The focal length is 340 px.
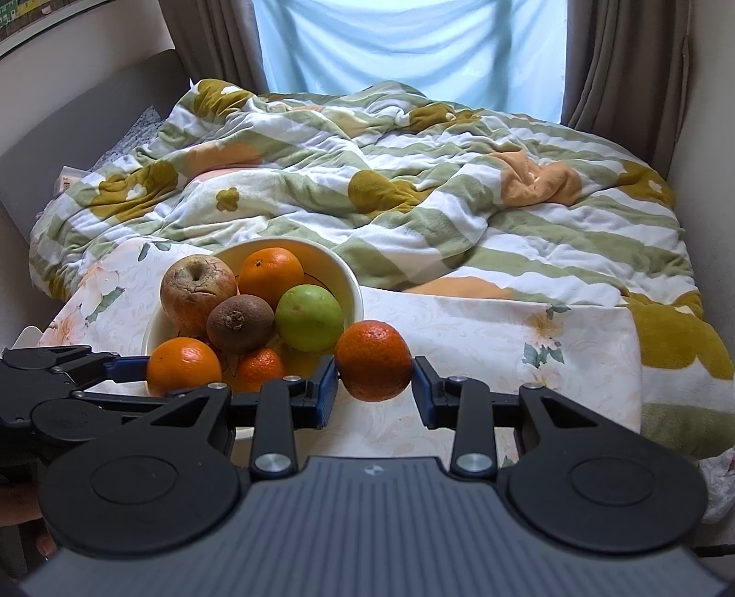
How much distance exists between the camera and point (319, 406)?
0.321 ft

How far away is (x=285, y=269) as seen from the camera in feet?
0.891

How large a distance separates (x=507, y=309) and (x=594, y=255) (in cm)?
39.1

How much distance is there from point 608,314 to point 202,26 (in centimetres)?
164.3

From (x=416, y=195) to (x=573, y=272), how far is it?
13.36 inches

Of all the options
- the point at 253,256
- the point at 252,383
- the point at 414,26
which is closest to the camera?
the point at 252,383

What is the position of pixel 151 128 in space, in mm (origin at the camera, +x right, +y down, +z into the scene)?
(-911, -638, 1100)

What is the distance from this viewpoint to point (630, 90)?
75.3 cm

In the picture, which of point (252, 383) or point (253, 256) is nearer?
point (252, 383)

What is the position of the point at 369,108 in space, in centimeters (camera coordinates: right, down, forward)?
(-0.6, -55.2, 98.9)

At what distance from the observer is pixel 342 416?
229mm

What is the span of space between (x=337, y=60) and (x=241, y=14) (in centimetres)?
47.6

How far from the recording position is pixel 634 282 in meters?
0.481

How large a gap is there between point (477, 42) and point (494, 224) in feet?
2.903

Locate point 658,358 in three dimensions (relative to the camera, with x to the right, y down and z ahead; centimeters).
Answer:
(35.7, 9.5, 30.6)

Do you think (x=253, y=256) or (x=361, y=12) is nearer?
(x=253, y=256)

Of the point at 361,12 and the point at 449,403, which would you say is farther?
the point at 361,12

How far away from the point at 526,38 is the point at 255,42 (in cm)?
109.1

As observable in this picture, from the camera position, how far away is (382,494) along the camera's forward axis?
0.163 ft

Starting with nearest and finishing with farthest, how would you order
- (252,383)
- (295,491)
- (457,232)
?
(295,491), (252,383), (457,232)

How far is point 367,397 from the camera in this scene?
129 millimetres

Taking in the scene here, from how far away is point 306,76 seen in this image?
134.8 cm

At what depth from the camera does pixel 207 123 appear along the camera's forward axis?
3.070 feet
